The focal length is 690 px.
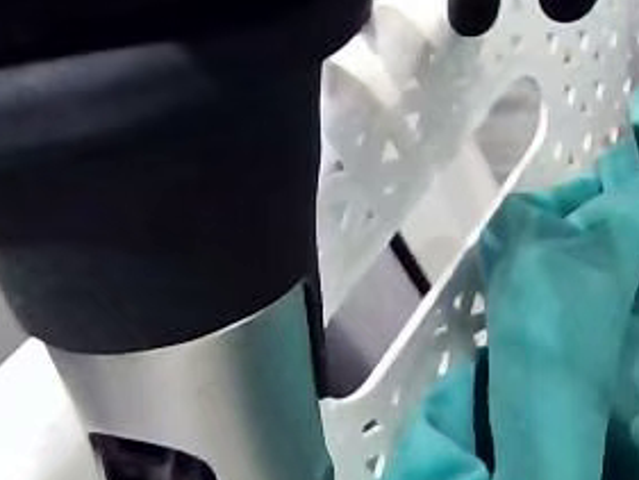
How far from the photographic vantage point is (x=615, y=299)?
17.2 cm

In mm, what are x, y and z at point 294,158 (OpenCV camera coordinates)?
(-2, -7, 55)

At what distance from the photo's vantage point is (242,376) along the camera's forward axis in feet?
0.202

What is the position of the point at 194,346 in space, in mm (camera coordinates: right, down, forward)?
(-10, 9, 58)

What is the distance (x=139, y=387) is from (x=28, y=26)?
0.031 m

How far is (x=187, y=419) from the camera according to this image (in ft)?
0.205

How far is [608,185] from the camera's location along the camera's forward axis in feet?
0.662

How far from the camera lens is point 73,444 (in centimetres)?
11.4

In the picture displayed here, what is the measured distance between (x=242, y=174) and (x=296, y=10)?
0.013 m

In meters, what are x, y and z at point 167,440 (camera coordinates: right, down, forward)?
(-0.013, 0.018, 0.064)

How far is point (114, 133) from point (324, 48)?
17 mm

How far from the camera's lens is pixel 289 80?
0.170ft

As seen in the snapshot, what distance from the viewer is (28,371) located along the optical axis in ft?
0.380

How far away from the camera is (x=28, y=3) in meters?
0.044

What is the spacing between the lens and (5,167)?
0.155 feet
